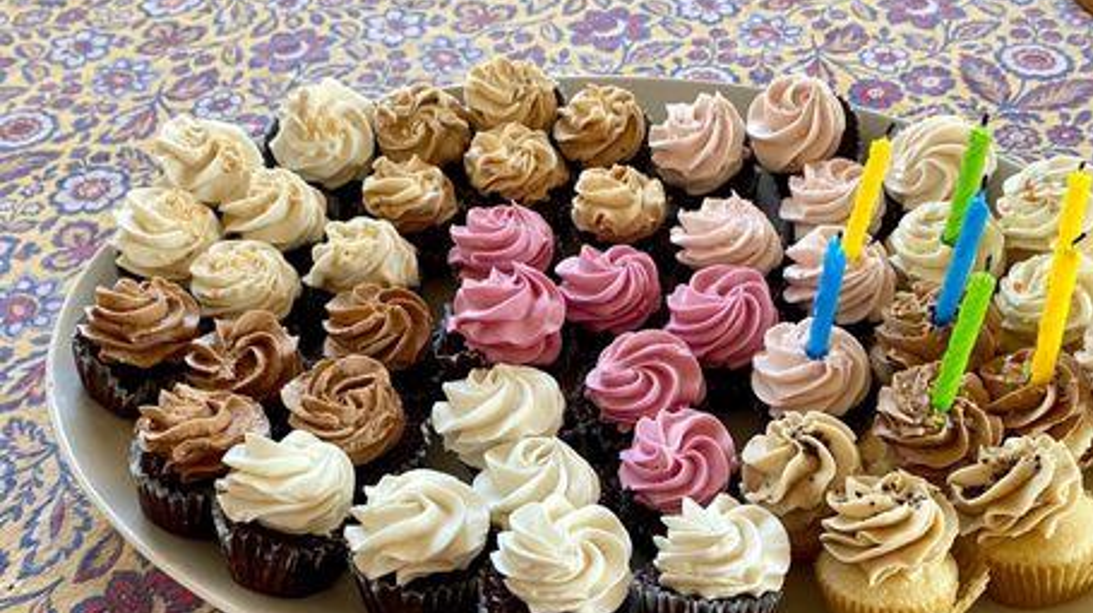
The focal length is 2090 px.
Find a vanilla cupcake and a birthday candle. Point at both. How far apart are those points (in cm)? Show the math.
Vanilla cupcake: at (894, 566), depth ≈ 61.8 cm
Birthday candle: at (962, 340), depth ≈ 63.3 cm
Difference across the image ≈ 7.1 cm
Depth difference = 63.3 - 61.8 = 1.5 cm
Distance = √(difference across the image² + depth difference²) = √(7.1² + 1.5²) = 7.3 cm
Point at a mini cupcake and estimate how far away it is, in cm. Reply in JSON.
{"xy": [556, 592], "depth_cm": 60.4}
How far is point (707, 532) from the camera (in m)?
0.613
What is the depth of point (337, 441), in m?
0.657
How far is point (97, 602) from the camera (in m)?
0.668
